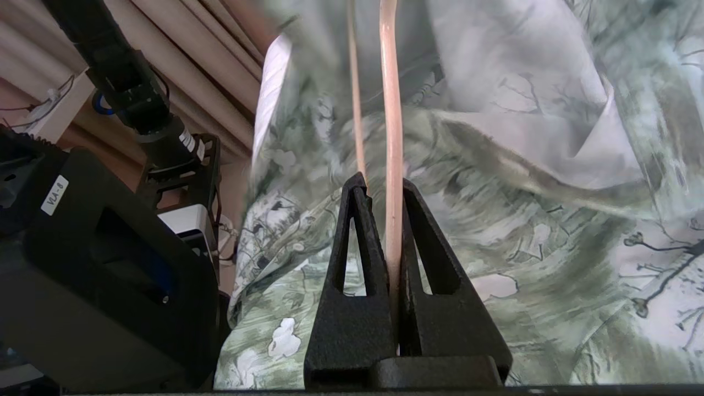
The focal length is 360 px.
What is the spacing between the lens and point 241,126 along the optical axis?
5.351 ft

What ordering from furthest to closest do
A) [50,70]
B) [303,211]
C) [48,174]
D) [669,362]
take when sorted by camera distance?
[50,70] → [303,211] → [48,174] → [669,362]

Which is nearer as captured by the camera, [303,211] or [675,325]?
[675,325]

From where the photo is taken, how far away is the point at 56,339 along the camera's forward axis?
32.1 centimetres

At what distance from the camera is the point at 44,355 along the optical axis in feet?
1.085

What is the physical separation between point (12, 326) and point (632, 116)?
53.7 centimetres

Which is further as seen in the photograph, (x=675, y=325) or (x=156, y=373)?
(x=156, y=373)

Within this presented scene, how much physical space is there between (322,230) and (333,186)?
0.065 meters

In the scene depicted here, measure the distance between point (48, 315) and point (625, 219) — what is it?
0.465 meters

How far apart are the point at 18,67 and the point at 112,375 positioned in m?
1.459

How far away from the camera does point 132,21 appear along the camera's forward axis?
123.3 centimetres

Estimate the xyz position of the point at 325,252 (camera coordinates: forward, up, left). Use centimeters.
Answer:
(34.9, -5.4, 2.6)

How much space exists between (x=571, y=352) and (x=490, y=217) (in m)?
0.118

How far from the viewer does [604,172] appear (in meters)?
0.257

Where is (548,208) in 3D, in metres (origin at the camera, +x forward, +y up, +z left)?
(0.273, -0.008, -0.155)

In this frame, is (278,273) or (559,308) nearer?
(559,308)

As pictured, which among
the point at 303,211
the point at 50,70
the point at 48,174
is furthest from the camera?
the point at 50,70

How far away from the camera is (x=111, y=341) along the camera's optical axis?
1.126 ft

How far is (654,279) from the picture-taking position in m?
0.207

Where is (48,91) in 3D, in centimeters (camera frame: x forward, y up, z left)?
(134.2, 41.5, 117.8)

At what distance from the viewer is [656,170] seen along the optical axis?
240mm

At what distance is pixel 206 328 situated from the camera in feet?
1.523

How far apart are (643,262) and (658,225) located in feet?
0.096
